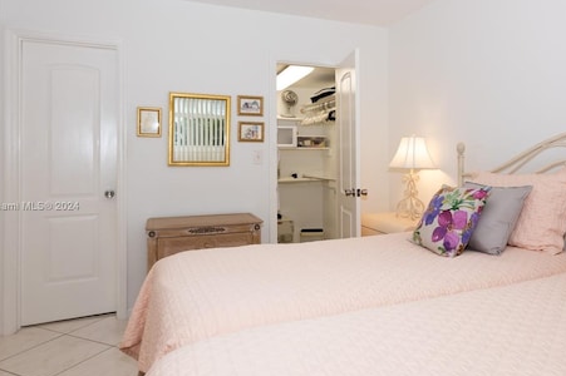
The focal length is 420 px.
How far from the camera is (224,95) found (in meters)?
3.57

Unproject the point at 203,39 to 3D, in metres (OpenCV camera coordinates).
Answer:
(-0.63, -1.20, 3.52)

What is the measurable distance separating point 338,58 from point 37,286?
307cm

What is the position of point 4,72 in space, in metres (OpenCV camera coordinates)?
(-1.88, -0.78, 3.06)

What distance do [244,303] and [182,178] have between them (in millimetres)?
2321

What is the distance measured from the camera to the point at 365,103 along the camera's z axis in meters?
3.92

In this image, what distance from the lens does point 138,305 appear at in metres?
1.91

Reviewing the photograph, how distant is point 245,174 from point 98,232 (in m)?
1.23

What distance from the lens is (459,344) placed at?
100 cm

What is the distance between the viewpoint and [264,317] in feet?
4.21

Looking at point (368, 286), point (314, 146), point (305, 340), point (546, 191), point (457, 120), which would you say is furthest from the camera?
point (314, 146)

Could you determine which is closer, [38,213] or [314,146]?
[38,213]

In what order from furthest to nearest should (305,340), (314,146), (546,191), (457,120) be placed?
(314,146), (457,120), (546,191), (305,340)

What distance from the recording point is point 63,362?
2569mm

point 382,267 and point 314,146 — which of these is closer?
point 382,267

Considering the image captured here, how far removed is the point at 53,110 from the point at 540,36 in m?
3.31

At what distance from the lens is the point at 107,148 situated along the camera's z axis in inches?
133

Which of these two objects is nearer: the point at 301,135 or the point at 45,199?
the point at 45,199

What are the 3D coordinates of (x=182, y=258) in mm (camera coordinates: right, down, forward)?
(-460, 332, 1974)

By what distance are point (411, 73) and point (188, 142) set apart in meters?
1.98

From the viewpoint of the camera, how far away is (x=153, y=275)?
190 centimetres

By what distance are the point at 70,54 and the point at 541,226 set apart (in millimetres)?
3337

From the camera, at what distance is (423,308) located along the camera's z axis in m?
1.24
